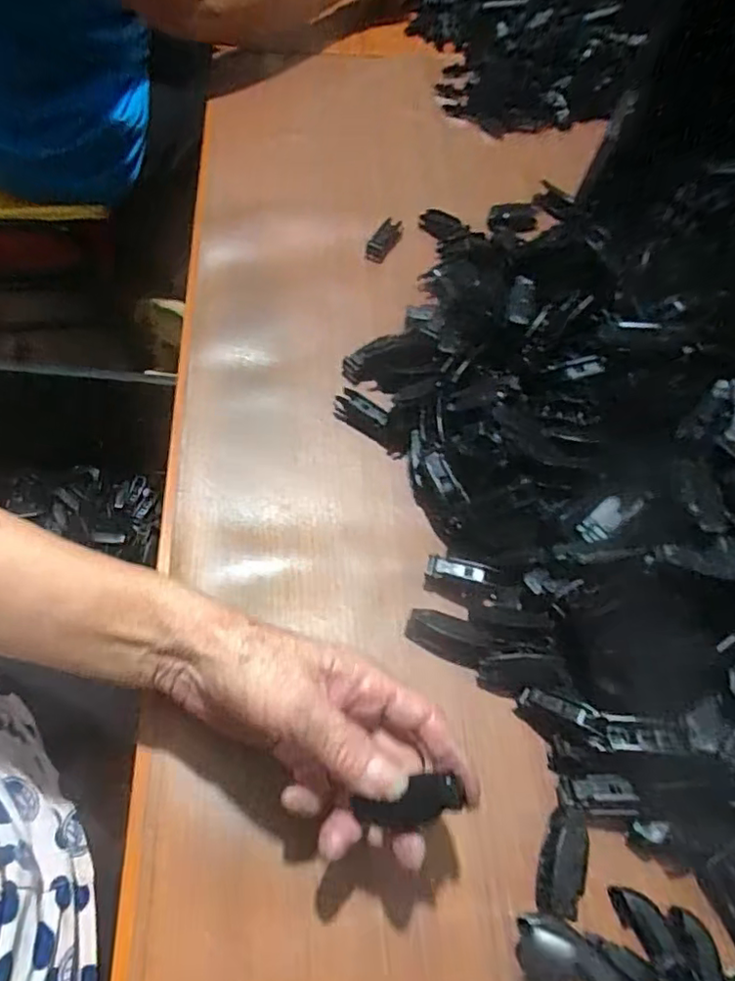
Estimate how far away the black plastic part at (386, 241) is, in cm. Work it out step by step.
Opposite edges: (399, 221), (367, 260)
Actual size ~ 4.7 cm
Apparent size = sqrt((399 - 367)**2 + (260 - 221)**2) = 50 px
Focal length ~ 590 px
Depth = focal length * actual size / apparent size = 590 * 4.7 / 50 = 55.5 cm
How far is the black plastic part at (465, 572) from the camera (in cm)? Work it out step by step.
Opposite edges: (426, 566), (494, 577)
Actual size ~ 4.4 cm
Apparent size = sqrt((494 - 426)**2 + (577 - 566)**2) = 69 px
Depth = focal length * actual size / apparent size = 590 * 4.4 / 69 = 37.6 cm
